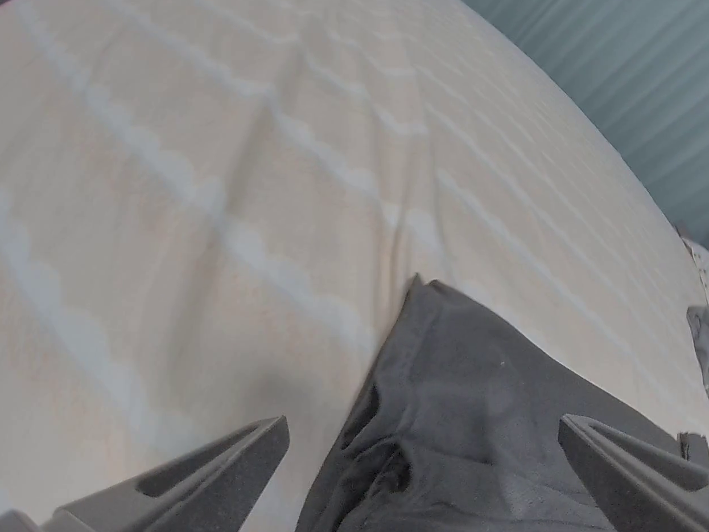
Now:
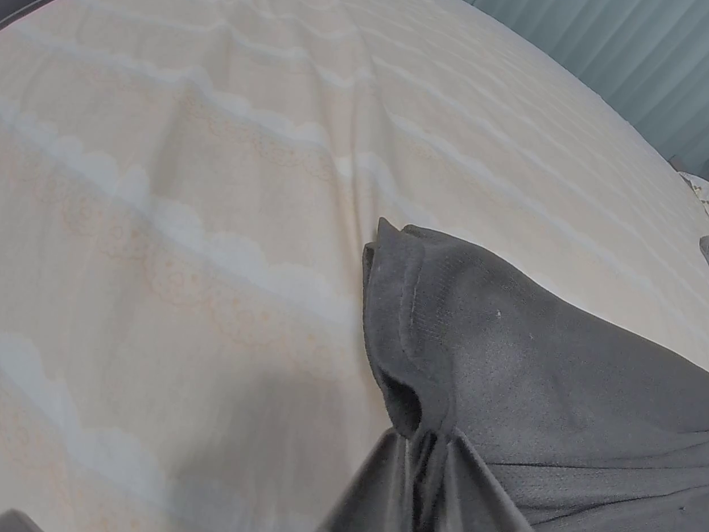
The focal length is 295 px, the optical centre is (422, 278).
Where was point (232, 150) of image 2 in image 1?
[294, 180]
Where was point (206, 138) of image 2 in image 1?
[273, 163]
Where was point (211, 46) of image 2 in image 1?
[281, 63]
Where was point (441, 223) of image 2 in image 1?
[457, 275]
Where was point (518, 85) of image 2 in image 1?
[545, 141]
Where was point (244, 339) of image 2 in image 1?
[292, 350]
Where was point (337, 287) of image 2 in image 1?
[369, 319]
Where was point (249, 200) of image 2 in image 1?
[306, 231]
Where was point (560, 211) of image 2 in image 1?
[559, 273]
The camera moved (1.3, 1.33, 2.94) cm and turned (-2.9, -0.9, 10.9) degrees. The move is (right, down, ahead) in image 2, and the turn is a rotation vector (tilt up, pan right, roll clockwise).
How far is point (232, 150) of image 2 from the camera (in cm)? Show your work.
Match in image 1: (294, 180)
Lens distortion: too large to triangulate
Depth ≈ 12.0 cm
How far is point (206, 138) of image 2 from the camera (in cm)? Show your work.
Match in image 1: (273, 163)
Lens distortion: too large to triangulate
Depth ≈ 11.5 cm
